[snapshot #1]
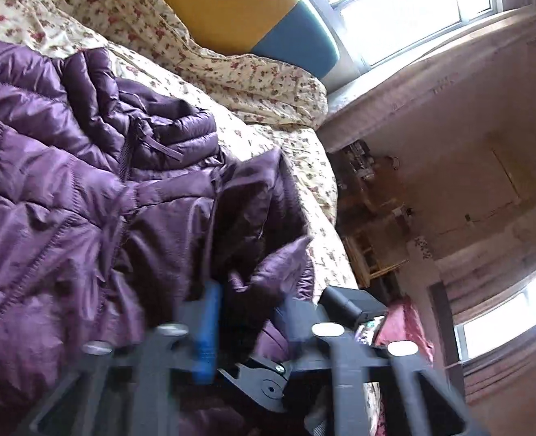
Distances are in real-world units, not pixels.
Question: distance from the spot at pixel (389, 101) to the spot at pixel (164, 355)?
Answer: about 1512 mm

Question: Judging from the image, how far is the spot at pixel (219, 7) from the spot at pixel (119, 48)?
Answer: about 412 mm

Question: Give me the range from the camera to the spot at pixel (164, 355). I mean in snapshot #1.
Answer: about 63 mm

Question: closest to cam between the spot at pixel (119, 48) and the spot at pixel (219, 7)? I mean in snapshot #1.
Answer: the spot at pixel (119, 48)

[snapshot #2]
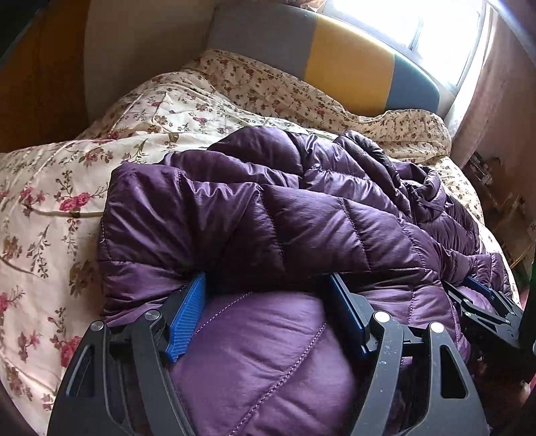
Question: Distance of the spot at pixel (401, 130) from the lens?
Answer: about 721 mm

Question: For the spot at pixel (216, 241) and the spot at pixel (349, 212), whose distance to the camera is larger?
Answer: the spot at pixel (349, 212)

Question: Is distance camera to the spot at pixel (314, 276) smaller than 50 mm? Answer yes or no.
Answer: no

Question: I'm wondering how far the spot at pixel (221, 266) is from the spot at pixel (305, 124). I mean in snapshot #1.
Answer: about 1004 mm

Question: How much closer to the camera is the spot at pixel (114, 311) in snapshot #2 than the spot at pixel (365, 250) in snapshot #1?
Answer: 1784 mm

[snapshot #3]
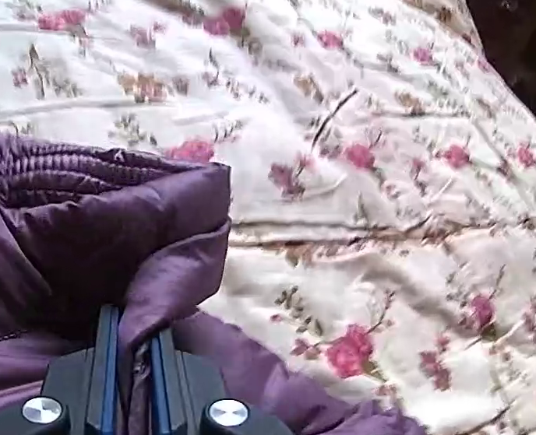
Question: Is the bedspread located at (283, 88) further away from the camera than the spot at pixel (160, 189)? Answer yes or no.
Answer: yes

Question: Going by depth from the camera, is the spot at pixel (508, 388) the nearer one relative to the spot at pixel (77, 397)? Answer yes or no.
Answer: no

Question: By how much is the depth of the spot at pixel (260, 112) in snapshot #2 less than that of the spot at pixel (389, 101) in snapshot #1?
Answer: 541 mm

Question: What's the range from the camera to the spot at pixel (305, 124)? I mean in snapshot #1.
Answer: about 1008 mm

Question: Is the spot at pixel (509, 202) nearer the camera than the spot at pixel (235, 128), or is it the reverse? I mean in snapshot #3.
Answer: the spot at pixel (235, 128)

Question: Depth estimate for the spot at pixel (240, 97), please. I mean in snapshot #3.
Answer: about 249 mm

